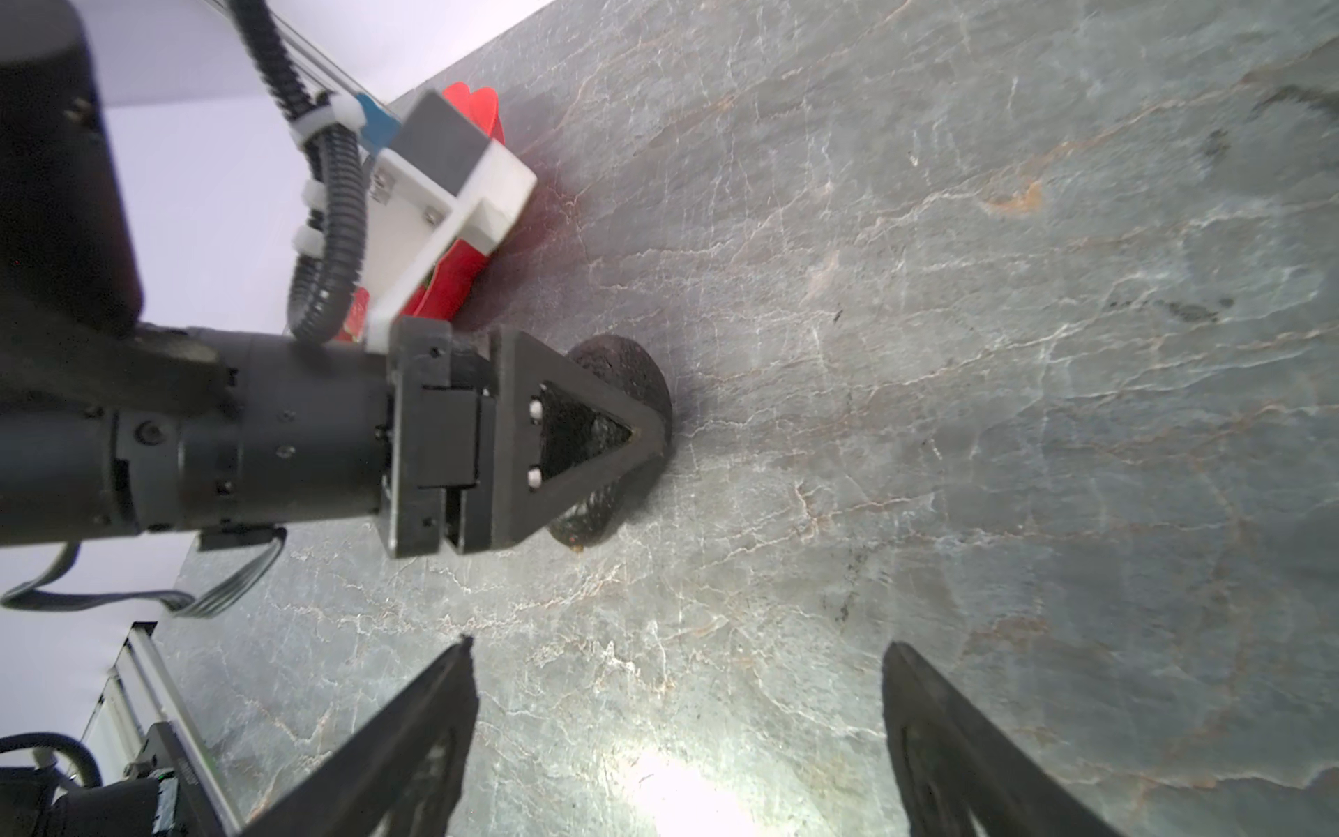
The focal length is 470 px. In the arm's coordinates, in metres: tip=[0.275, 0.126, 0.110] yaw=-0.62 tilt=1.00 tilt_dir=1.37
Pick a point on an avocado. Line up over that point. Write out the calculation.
Avocado: pixel (625, 361)
Where the gripper would land: (814, 647)
Offset right in the image ≈ -0.062 m
Offset up in the image ≈ 0.111 m
Image right, in the arm's axes = (cos(yaw), sin(yaw)) = (cos(-0.62), sin(-0.62)) = (0.814, -0.581)
Image up, in the arm's axes = (-sin(yaw), cos(yaw)) = (0.581, 0.814)
Move = offset right × image right + offset up × image up = -0.062 × (0.814, -0.581) + 0.111 × (0.581, 0.814) = (0.014, 0.126) m
Target = tip + move = (0.275, 0.126) + (0.014, 0.126) = (0.289, 0.252) m
Distance to move = √(0.014² + 0.126²) = 0.127 m
Lined up to begin with (within 0.02 m)? 0.127 ≥ 0.02, so no
